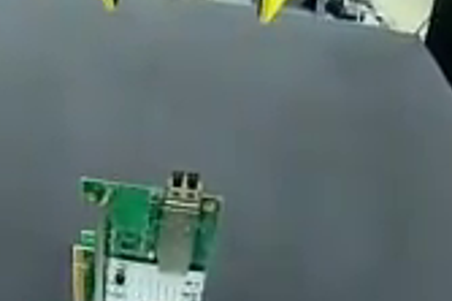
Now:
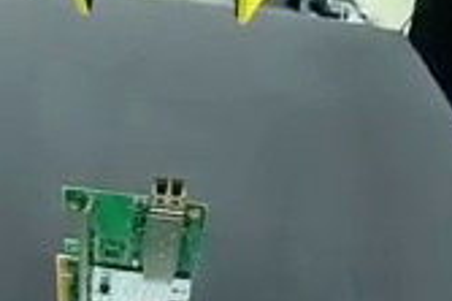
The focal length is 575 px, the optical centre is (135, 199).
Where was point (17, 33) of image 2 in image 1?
[38, 28]
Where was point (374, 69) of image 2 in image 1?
[390, 72]
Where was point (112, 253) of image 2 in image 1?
[128, 245]
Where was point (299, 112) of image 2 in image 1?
[314, 113]
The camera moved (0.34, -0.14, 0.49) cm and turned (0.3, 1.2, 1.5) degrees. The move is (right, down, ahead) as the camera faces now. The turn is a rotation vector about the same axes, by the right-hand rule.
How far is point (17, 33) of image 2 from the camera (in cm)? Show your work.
Same point in image 1: (38, 28)
Lens distortion: too large to triangulate
Depth ≈ 71.9 cm
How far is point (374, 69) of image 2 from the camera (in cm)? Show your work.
Same point in image 1: (390, 72)
Lens distortion: too large to triangulate
Depth ≈ 67.2 cm
